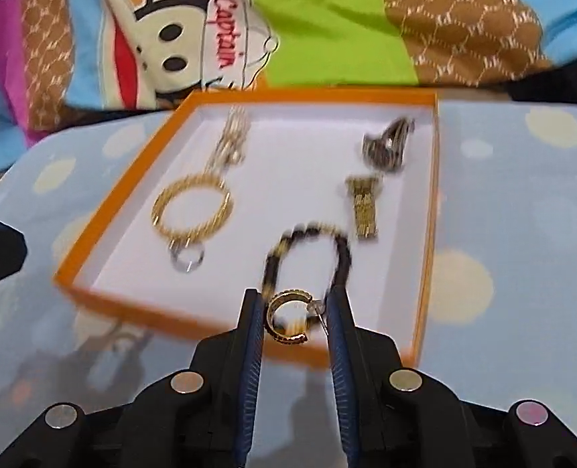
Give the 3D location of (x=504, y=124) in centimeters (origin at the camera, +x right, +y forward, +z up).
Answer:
(16.6, 28.0, 8.2)

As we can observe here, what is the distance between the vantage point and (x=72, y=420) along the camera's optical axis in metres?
0.067

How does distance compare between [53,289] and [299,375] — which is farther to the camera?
[53,289]

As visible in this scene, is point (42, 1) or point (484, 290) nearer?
point (484, 290)

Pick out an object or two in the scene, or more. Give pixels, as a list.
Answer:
- small silver ring (190,258)

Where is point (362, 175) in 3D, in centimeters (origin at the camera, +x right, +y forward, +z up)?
(4.9, 27.4, 3.9)

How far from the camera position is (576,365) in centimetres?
15.8

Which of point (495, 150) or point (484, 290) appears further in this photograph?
point (495, 150)

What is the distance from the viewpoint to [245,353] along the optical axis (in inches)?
3.67

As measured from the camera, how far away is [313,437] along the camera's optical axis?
0.560 feet

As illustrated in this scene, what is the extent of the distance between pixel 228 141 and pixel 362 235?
0.444ft

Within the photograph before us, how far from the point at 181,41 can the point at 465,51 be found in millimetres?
296

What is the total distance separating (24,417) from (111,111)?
37.7cm

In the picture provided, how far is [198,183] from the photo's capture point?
299 millimetres

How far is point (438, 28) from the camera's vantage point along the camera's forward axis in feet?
1.129

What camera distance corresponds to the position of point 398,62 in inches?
14.99

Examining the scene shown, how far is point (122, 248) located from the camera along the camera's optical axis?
273 millimetres

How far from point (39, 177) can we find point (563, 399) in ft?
1.507
